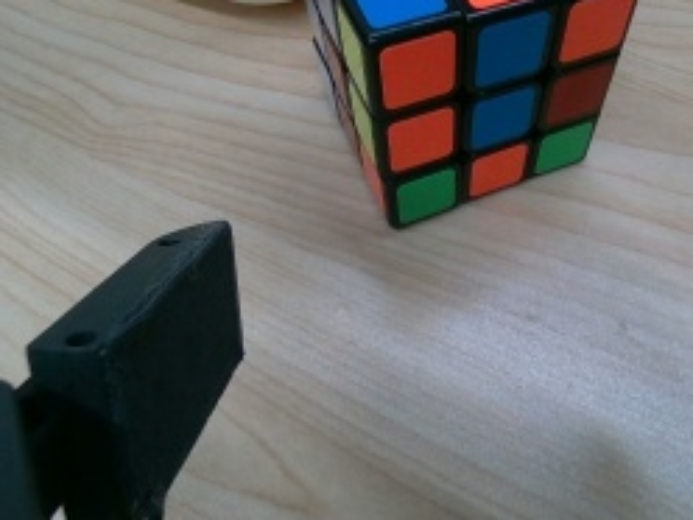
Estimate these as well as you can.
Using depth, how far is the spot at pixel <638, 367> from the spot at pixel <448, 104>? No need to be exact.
about 3 in
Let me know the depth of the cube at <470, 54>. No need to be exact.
about 4 in
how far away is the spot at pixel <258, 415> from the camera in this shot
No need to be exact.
about 5 in
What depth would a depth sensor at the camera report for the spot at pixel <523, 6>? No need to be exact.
about 4 in
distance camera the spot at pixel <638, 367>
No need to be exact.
about 5 in
